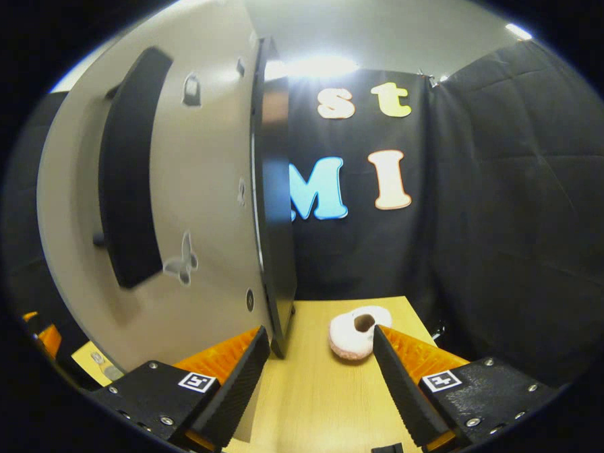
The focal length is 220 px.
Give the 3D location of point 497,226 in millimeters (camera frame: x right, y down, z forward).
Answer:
(646, -8, 492)

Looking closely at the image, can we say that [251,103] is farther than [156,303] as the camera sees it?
Yes

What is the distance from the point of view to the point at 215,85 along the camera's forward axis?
7.51 inches

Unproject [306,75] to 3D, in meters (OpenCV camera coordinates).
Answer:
(0.000, -0.982, 0.940)

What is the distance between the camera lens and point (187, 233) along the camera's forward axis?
17.1cm

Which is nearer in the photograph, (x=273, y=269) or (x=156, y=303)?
(x=156, y=303)

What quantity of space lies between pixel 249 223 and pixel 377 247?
0.63 metres

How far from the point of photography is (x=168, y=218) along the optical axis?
0.14 meters

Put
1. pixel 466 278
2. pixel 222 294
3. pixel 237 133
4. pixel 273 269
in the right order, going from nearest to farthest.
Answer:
1. pixel 222 294
2. pixel 237 133
3. pixel 273 269
4. pixel 466 278

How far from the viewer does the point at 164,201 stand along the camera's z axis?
0.456 feet

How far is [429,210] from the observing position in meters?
0.80

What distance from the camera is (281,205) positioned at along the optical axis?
0.52 metres

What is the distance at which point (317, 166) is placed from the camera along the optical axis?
857mm

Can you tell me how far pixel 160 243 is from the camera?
13.2cm

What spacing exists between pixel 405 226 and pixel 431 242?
0.489 feet

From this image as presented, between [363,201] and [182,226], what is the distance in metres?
0.77

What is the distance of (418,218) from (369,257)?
28.1cm
